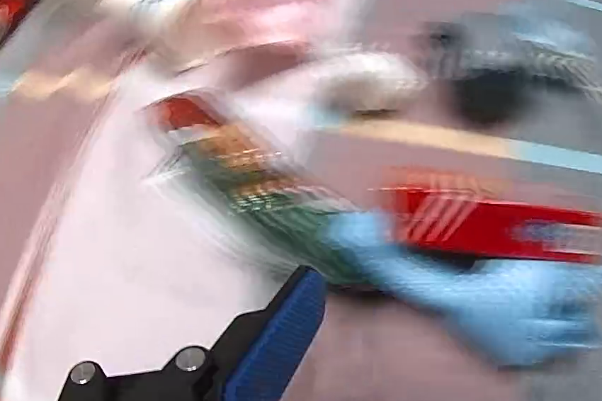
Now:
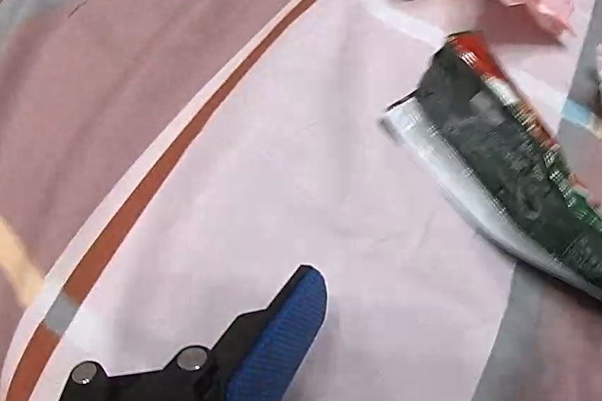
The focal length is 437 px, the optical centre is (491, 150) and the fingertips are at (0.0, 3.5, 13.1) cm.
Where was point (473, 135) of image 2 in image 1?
[193, 175]
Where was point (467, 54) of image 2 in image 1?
[159, 115]
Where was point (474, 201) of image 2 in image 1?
[211, 227]
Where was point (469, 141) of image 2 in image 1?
[195, 180]
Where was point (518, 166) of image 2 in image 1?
[223, 190]
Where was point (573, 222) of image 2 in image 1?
[281, 224]
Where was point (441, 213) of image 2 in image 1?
[191, 244]
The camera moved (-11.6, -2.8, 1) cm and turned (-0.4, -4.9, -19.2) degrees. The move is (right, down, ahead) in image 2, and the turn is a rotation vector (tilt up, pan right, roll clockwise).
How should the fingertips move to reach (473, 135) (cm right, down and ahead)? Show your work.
Match in image 1: (193, 175)
Lens distortion: too large to triangulate
Depth by eye ~ 17.2 cm
Right of the camera = (x - centre x) * depth / focal length = (473 - 491) * 17.2 / 437 = -0.7 cm
Down from the camera = (y - centre y) * depth / focal length = (135 - 150) * 17.2 / 437 = -0.6 cm
From the fingertips = (right, down, depth) - fingertips = (-0.7, -0.6, 17.2) - (0.0, 3.5, 13.1) = (-0.7, -4.1, 4.1) cm
Between the fingers? no
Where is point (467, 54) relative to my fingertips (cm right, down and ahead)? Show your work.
Match in image 1: (159, 115)
Lens distortion: too large to triangulate
Depth by eye ~ 15.7 cm
Right of the camera = (x - centre x) * depth / focal length = (467 - 491) * 15.7 / 437 = -0.9 cm
Down from the camera = (y - centre y) * depth / focal length = (54 - 150) * 15.7 / 437 = -3.4 cm
From the fingertips = (right, down, depth) - fingertips = (-0.9, -3.4, 15.7) - (0.0, 3.5, 13.1) = (-0.9, -6.9, 2.6) cm
Between the fingers? no
